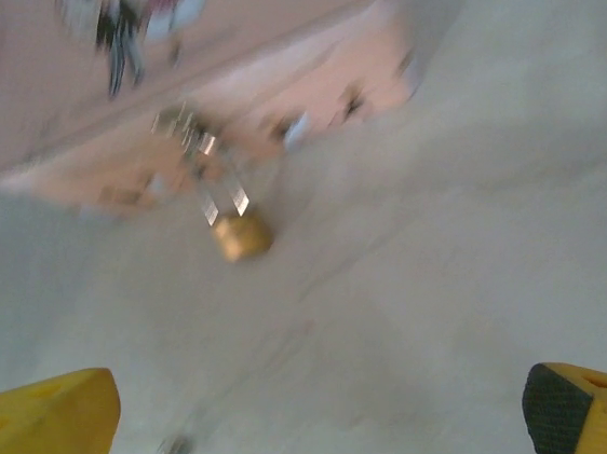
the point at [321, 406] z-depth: 22.4 cm
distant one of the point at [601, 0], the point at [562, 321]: the point at [601, 0]
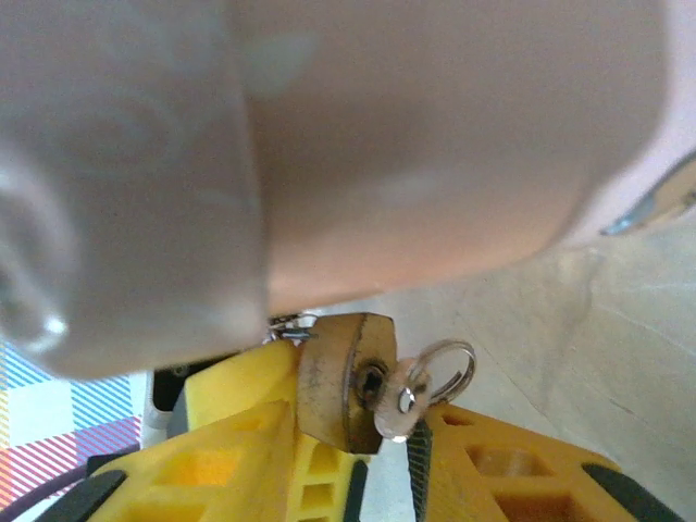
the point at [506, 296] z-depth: 11.8 cm
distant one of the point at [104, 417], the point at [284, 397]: the point at [104, 417]
